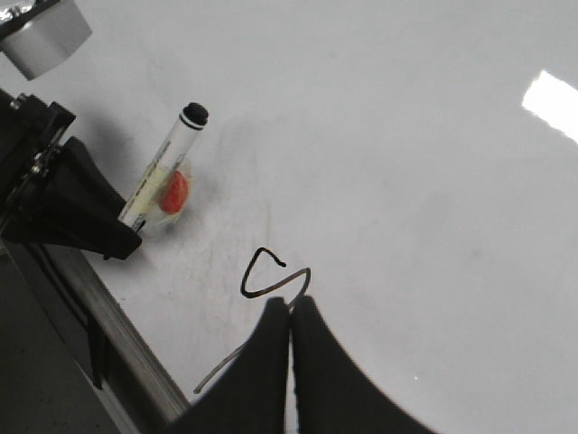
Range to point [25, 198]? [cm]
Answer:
approx. 25 centimeters
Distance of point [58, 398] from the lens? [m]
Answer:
approx. 1.05 meters
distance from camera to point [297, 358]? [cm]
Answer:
approx. 8 centimeters
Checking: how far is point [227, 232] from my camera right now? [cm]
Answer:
approx. 32 centimeters
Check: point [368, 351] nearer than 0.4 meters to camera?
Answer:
yes
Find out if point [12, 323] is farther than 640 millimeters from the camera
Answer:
yes
